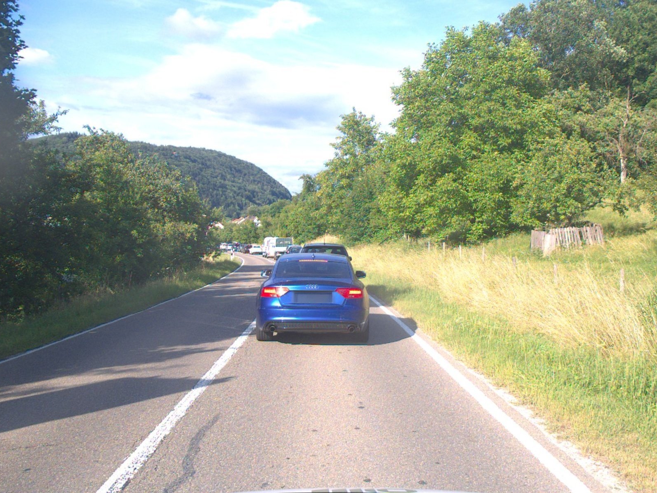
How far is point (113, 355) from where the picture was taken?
910 cm

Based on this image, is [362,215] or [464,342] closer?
[464,342]

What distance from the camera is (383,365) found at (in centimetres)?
864

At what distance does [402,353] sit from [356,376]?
1908 millimetres

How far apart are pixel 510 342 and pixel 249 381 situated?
406cm

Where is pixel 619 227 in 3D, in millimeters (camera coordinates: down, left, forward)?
(-849, -13679, 31155)

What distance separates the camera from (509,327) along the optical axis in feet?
36.3

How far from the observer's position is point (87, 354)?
9.24m

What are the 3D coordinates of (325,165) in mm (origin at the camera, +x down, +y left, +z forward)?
(-8002, 285, 68500)

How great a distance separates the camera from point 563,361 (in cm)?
800

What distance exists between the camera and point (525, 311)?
1068cm

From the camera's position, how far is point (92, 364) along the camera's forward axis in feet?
27.8

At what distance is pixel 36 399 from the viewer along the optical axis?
21.1 ft

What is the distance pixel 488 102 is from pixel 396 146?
17.0 feet

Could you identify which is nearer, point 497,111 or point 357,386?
point 357,386

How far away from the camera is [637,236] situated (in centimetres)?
2726

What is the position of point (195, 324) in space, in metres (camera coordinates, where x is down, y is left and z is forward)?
(1.43, 2.54, 12.71)

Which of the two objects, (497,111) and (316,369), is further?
(497,111)

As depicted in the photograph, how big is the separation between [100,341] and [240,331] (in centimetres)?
239

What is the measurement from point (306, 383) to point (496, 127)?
2952cm

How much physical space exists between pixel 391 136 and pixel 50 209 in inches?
988

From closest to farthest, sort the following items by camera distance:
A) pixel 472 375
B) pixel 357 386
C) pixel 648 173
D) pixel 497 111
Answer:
pixel 357 386 < pixel 472 375 < pixel 648 173 < pixel 497 111

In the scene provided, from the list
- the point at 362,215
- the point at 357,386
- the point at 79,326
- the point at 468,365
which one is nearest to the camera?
the point at 357,386
